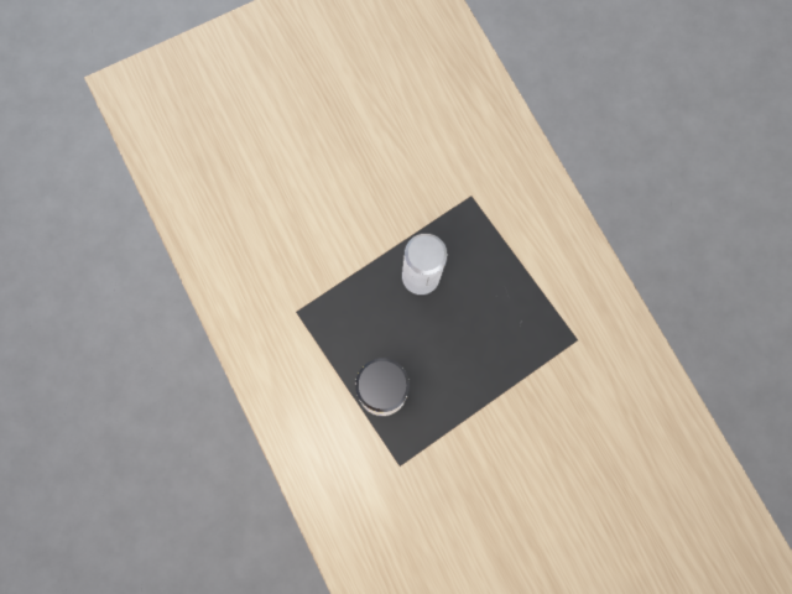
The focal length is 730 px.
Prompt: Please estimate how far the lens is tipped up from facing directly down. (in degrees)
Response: 11 deg

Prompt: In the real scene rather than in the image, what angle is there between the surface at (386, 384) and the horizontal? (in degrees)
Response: 0 deg

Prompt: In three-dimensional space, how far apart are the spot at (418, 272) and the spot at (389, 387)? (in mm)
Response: 147mm

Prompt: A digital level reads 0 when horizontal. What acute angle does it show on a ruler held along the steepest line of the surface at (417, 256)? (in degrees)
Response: 0 deg

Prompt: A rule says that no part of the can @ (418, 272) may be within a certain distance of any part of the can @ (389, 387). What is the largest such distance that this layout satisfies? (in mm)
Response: 111mm

